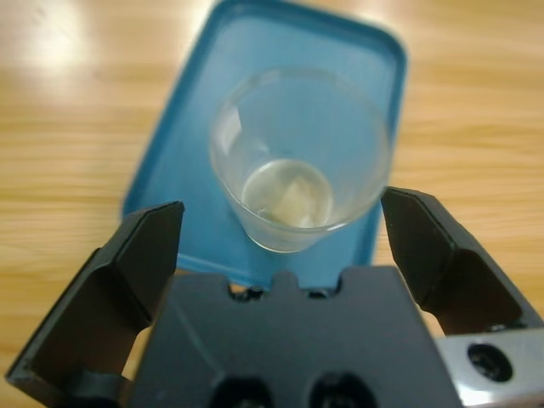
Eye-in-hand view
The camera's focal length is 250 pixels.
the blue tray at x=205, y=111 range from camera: 19.4 cm
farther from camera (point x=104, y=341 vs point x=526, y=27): point x=526, y=27
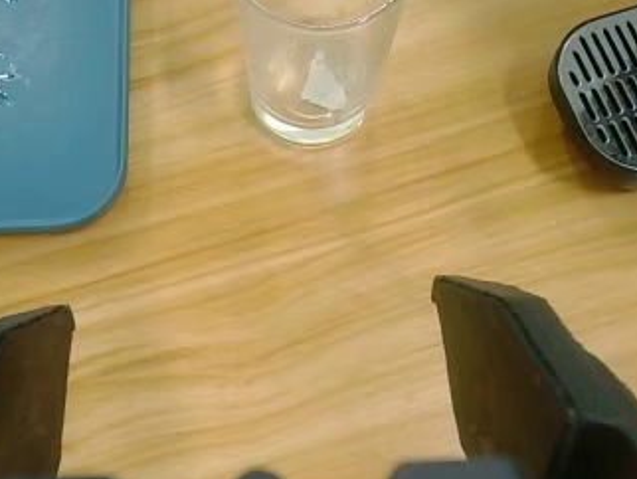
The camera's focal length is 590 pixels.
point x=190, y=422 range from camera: 25.8 cm
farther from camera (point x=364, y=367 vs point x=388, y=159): point x=388, y=159
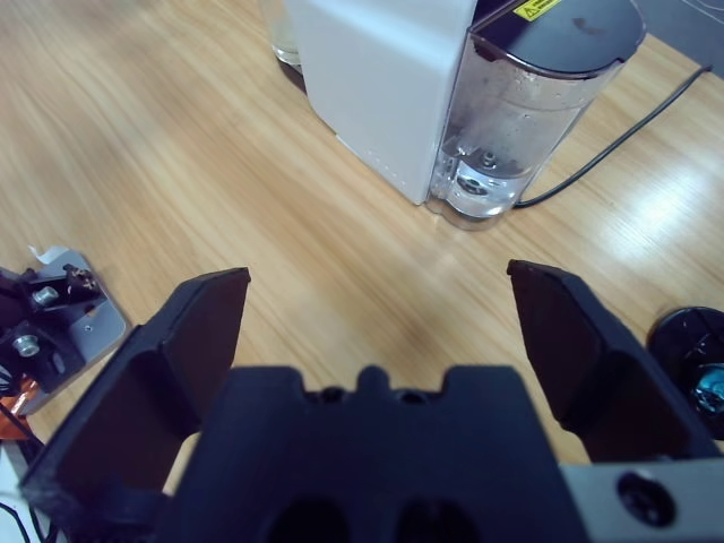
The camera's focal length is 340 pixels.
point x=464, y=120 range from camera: 22.5 cm
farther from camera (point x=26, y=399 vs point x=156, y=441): point x=26, y=399
